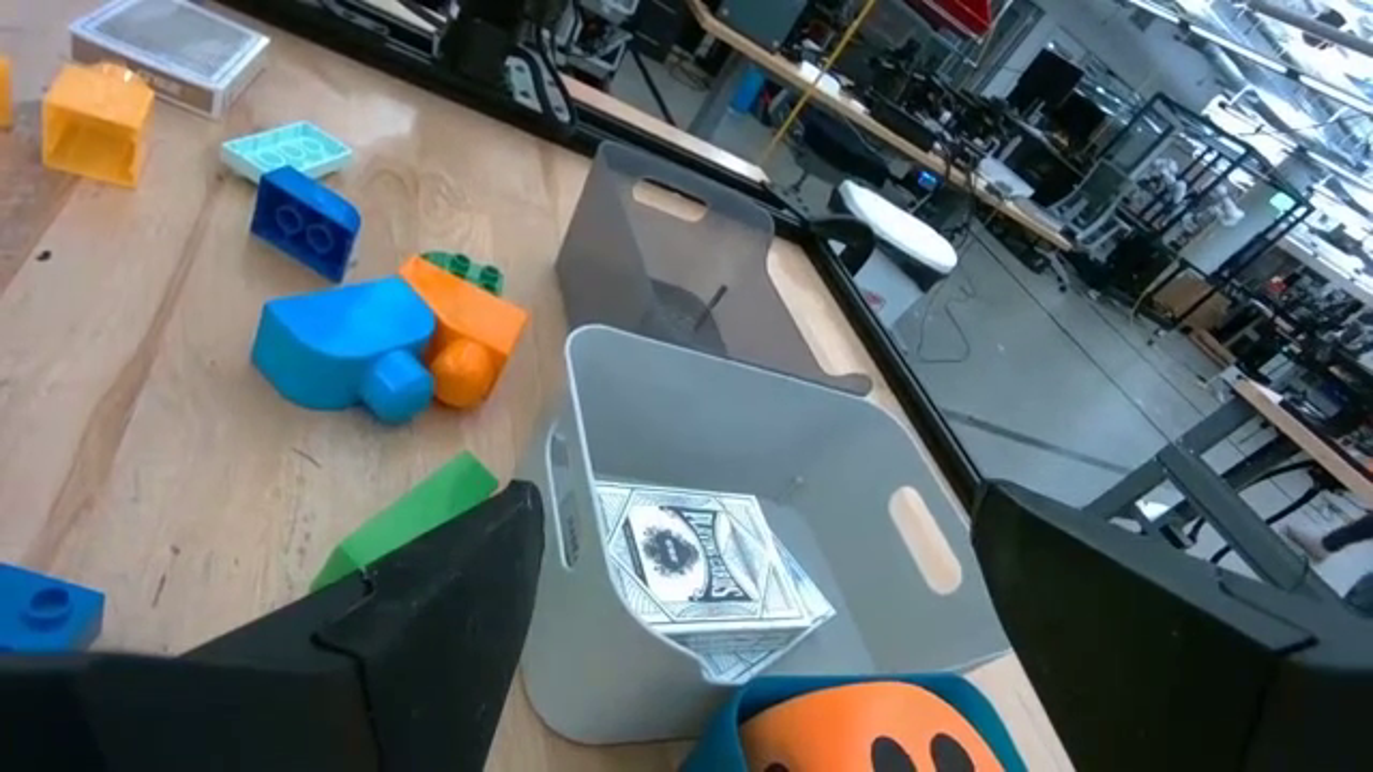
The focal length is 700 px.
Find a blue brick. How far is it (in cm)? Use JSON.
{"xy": [307, 221], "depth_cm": 32.3}
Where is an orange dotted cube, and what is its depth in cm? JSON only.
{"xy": [97, 104], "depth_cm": 29.3}
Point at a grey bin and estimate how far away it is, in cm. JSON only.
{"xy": [678, 419], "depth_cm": 32.5}
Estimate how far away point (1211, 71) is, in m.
4.006
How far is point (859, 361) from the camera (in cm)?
60.9
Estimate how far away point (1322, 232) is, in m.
3.809
